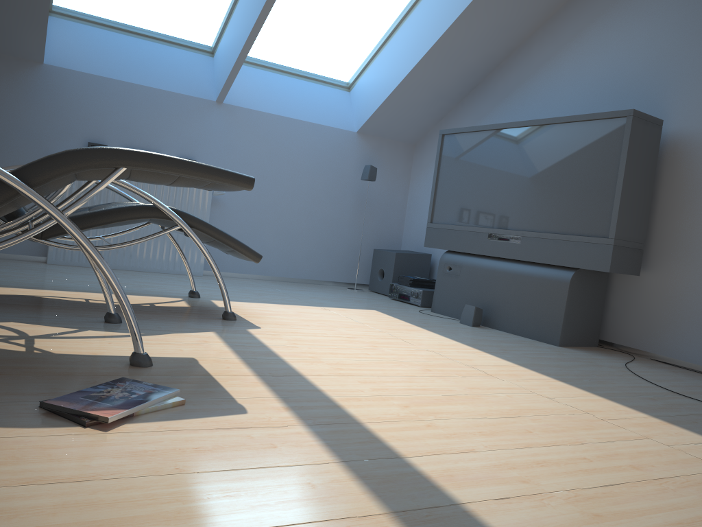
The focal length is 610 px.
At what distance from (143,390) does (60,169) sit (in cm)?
76

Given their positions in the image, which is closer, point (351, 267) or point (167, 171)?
point (167, 171)

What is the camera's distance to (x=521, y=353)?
3320mm

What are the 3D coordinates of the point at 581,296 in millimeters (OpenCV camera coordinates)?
(1440, 204, 3806)

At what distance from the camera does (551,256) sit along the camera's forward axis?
3892mm

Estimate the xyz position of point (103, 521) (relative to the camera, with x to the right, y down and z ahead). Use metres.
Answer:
(-0.41, 0.43, 1.02)

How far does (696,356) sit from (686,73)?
1.69m

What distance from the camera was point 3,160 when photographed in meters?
4.54

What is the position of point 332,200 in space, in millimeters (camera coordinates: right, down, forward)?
(-181, -609, 5837)

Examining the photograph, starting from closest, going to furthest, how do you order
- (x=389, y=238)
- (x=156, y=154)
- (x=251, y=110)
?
(x=156, y=154) < (x=251, y=110) < (x=389, y=238)

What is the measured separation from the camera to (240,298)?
4102mm

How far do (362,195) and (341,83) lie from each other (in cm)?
115

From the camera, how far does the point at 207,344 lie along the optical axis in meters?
2.50

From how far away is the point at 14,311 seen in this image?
8.74 feet

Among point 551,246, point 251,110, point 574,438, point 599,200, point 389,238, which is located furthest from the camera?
point 389,238

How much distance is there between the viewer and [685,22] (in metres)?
3.71

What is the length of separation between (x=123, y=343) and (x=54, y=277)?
1.93 metres

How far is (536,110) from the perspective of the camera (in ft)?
15.6

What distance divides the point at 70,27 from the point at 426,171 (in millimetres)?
3334

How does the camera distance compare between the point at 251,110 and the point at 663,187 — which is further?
the point at 251,110

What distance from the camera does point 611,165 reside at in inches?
142

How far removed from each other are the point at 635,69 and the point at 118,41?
396 centimetres

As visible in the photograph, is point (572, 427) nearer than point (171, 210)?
Yes
